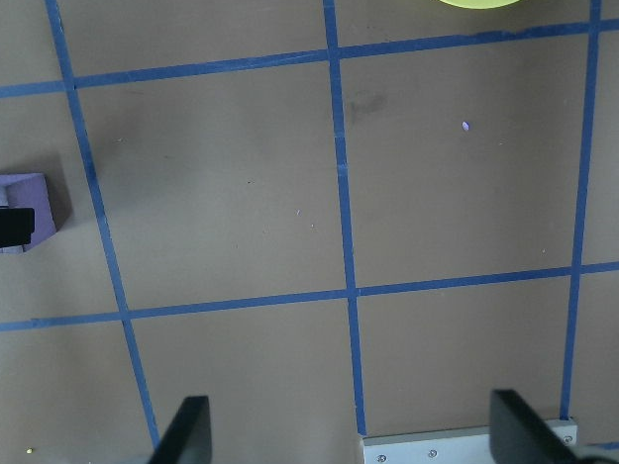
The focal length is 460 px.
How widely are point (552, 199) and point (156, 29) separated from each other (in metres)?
0.408

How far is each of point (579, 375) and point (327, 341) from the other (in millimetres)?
293

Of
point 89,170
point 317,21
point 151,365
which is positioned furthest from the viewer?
point 151,365

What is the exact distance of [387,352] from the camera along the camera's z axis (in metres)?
0.509

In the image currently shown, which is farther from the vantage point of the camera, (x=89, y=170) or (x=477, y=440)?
(x=477, y=440)

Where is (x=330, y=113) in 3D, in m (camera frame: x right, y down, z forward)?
(0.020, -0.111, 0.429)

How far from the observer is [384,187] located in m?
0.451

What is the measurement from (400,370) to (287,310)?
0.147 m

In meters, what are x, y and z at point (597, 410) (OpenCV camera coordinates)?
(0.340, 0.211, 0.535)

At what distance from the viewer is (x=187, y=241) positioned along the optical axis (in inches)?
18.41

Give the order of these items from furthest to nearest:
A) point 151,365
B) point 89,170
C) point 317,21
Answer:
point 151,365 → point 89,170 → point 317,21

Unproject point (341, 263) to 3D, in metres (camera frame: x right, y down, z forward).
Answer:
(0.033, 0.033, 0.475)

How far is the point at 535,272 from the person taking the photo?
0.480 metres

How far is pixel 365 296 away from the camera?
19.19 inches

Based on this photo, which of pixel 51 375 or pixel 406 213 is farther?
pixel 51 375

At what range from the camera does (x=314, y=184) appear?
1.475 ft

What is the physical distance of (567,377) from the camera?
52.0 cm

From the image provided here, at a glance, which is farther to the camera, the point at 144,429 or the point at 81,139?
the point at 144,429

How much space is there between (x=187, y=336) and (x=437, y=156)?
323 millimetres

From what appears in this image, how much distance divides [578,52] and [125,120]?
42.2 cm

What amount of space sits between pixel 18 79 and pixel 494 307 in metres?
0.520

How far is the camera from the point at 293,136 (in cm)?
43.5

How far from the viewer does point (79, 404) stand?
52.8 cm
